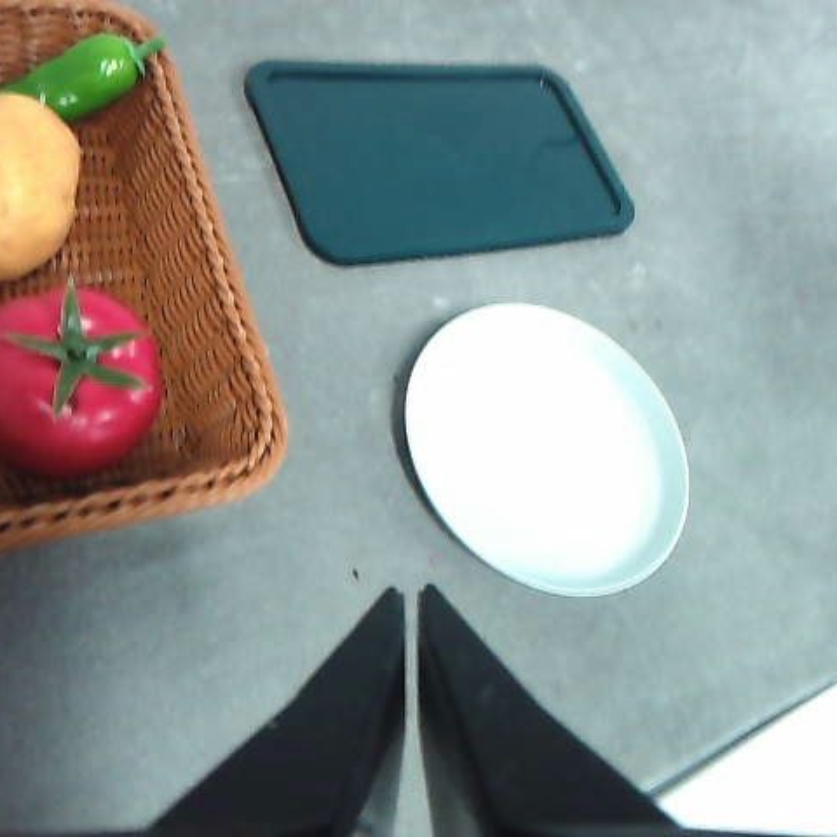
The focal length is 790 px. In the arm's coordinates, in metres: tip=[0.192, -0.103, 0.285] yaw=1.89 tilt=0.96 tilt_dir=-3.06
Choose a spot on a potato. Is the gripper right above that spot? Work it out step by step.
Potato: at (7, 183)
Going straight down, the gripper lands at: (220, 808)
Offset right in the picture ≈ -0.132 m
Offset up in the picture ≈ 0.235 m
Picture right, in the arm's axes = (cos(yaw), sin(yaw)) = (cos(1.89), sin(1.89)) = (-0.314, 0.949)
Picture up, in the arm's axes = (-sin(yaw), cos(yaw)) = (-0.949, -0.314)
Move = offset right × picture right + offset up × picture up = -0.132 × (-0.314, 0.949) + 0.235 × (-0.949, -0.314) = (-0.182, -0.199) m
Target = tip + move = (0.192, -0.103) + (-0.182, -0.199) = (0.010, -0.302) m
Distance to move = √((-0.182)² + (-0.199)²) = 0.270 m
Lined up (within 0.02 m)? 0.270 ≥ 0.02, so no
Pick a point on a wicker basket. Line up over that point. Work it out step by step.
Wicker basket: at (217, 333)
Going straight down, the gripper lands at: (220, 808)
Offset right in the picture ≈ -0.033 m
Offset up in the picture ≈ 0.199 m
Picture right, in the arm's axes = (cos(yaw), sin(yaw)) = (cos(1.89), sin(1.89)) = (-0.314, 0.949)
Picture up, in the arm's axes = (-sin(yaw), cos(yaw)) = (-0.949, -0.314)
Move = offset right × picture right + offset up × picture up = -0.033 × (-0.314, 0.949) + 0.199 × (-0.949, -0.314) = (-0.178, -0.094) m
Target = tip + move = (0.192, -0.103) + (-0.178, -0.094) = (0.014, -0.197) m
Distance to move = √((-0.178)² + (-0.094)²) = 0.201 m
Lined up already (within 0.02 m)? 0.201 ≥ 0.02, so no
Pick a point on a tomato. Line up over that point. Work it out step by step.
Tomato: at (61, 377)
Going straight down, the gripper lands at: (220, 808)
Offset right in the picture ≈ -0.090 m
Offset up in the picture ≈ 0.142 m
Picture right, in the arm's axes = (cos(yaw), sin(yaw)) = (cos(1.89), sin(1.89)) = (-0.314, 0.949)
Picture up, in the arm's axes = (-sin(yaw), cos(yaw)) = (-0.949, -0.314)
Move = offset right × picture right + offset up × picture up = -0.090 × (-0.314, 0.949) + 0.142 × (-0.949, -0.314) = (-0.106, -0.130) m
Target = tip + move = (0.192, -0.103) + (-0.106, -0.130) = (0.086, -0.233) m
Distance to move = √((-0.106)² + (-0.130)²) = 0.168 m
Lined up already (within 0.02 m)? 0.168 ≥ 0.02, so no
